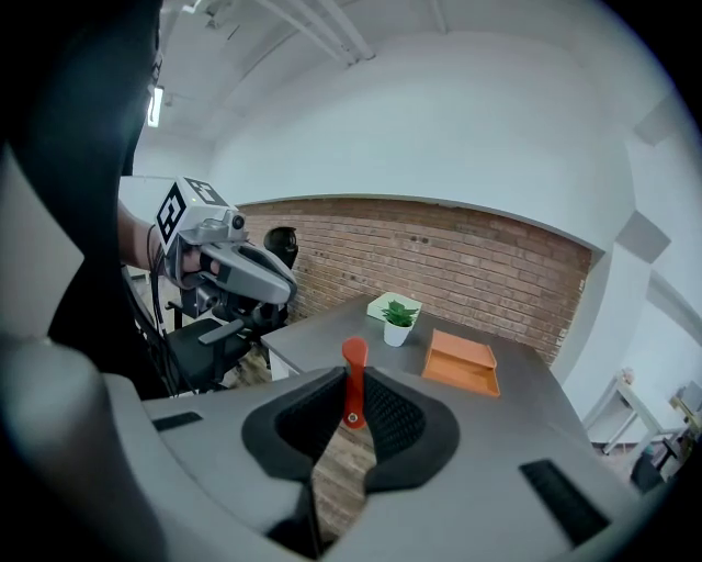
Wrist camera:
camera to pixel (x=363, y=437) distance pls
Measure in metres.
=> Pixel (x=363, y=437) sits about 0.829 m away.
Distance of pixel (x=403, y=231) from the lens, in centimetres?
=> I'd say 103.9 cm.
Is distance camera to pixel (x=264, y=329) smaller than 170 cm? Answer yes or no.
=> yes
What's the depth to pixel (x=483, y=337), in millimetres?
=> Its depth is about 778 mm.
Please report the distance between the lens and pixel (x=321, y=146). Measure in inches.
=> Depth: 43.8 in.
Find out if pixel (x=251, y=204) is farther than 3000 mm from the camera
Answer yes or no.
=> no
